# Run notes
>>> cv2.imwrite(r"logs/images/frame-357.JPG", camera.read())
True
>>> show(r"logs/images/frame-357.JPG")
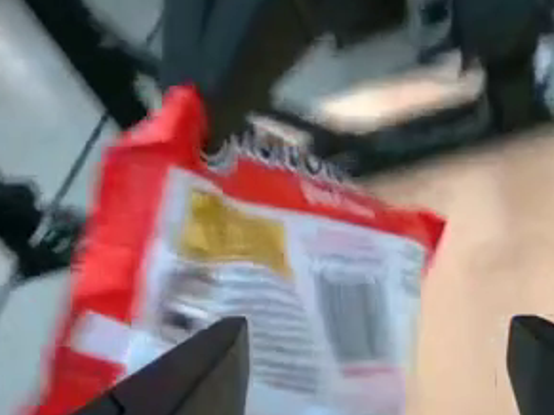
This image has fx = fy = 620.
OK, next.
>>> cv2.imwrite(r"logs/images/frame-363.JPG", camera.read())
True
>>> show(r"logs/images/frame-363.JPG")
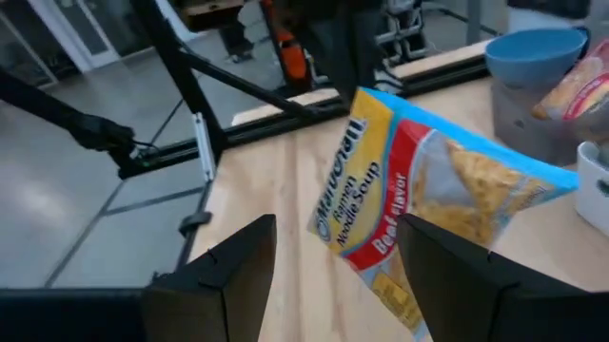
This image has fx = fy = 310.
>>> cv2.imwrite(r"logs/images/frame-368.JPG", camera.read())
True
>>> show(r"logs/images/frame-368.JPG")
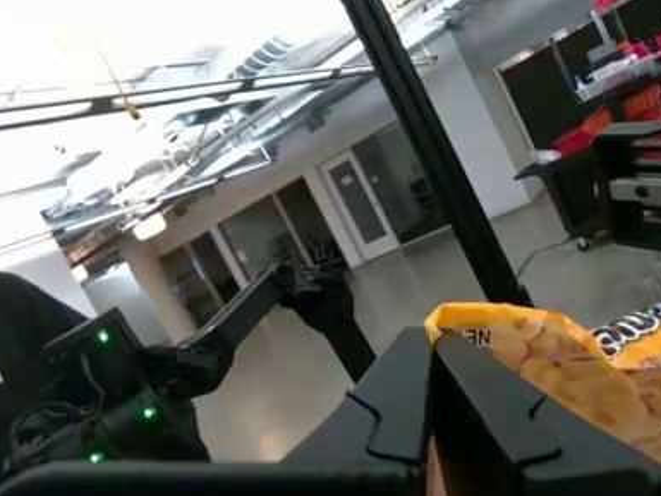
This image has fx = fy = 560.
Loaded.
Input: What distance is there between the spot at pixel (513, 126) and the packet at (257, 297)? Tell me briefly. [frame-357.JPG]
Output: The distance is about 53 cm.
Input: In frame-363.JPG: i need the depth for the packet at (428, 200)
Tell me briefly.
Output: Depth: 15 cm.
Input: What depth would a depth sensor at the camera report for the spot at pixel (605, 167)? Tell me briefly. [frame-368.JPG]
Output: I'd estimate 24 cm.
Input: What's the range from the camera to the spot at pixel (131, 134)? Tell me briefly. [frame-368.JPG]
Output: I'd say 470 cm.
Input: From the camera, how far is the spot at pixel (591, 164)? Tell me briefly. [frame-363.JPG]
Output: Roughly 31 cm.
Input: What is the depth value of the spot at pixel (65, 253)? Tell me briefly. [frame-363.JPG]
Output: I'd say 204 cm.
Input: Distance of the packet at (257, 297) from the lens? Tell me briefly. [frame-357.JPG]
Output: Estimated at 13 cm.
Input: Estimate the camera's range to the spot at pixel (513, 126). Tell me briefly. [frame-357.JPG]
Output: Roughly 59 cm from the viewpoint.
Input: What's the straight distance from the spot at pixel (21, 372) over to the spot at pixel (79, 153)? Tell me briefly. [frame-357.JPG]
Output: Just about 124 cm.
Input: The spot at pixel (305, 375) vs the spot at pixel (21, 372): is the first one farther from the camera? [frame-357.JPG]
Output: No.
